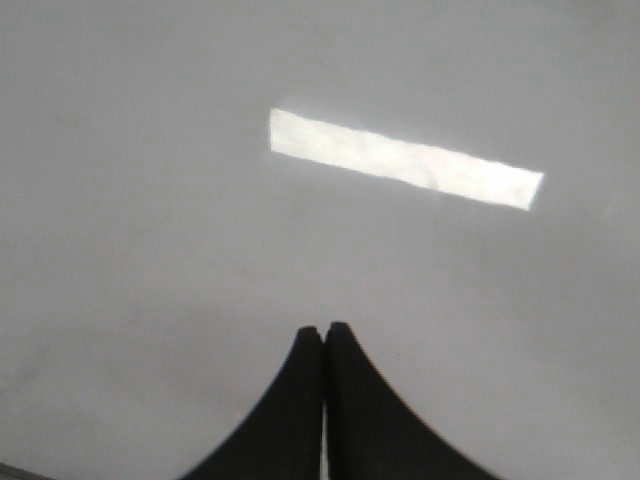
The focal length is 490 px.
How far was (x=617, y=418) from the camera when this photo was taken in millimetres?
189

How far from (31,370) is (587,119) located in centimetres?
25.9

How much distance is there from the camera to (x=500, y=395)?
0.191 meters

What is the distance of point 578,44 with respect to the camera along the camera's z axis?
0.786 ft

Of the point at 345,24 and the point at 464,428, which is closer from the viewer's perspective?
the point at 464,428

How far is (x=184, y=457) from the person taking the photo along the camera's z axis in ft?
0.601

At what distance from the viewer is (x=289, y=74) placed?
0.759 feet

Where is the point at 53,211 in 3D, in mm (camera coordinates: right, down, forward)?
(-114, -8, 208)

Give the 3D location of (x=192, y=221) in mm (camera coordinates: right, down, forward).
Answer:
(-56, -3, 207)

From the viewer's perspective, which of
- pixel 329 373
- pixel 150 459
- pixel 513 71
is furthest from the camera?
pixel 513 71

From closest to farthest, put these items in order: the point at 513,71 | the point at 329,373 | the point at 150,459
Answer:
the point at 329,373, the point at 150,459, the point at 513,71

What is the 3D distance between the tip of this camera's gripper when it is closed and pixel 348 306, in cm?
8.2

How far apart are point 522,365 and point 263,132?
0.146 m

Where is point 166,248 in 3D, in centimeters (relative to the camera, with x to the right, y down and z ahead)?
(-6.5, 0.8, 20.4)

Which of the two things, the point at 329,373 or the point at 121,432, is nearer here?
the point at 329,373

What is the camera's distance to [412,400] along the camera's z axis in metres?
0.190

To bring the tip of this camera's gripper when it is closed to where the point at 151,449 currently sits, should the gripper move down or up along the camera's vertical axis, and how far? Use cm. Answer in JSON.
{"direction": "down", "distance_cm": 5.0}

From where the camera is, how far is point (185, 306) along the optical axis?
197 mm

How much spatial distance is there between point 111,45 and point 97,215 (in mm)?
85

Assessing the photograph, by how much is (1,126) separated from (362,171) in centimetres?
16.2

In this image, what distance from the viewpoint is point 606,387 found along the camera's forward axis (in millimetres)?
192

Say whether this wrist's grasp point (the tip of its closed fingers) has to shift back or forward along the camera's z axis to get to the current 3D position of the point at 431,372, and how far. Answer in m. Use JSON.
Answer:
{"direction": "forward", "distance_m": 0.075}

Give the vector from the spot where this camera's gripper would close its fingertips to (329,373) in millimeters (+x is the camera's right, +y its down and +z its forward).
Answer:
(0, -5, -25)

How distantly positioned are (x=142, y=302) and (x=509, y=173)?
16.5 cm

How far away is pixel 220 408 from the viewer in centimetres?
18.9

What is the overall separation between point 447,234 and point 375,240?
0.031m

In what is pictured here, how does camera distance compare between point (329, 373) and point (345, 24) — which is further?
point (345, 24)
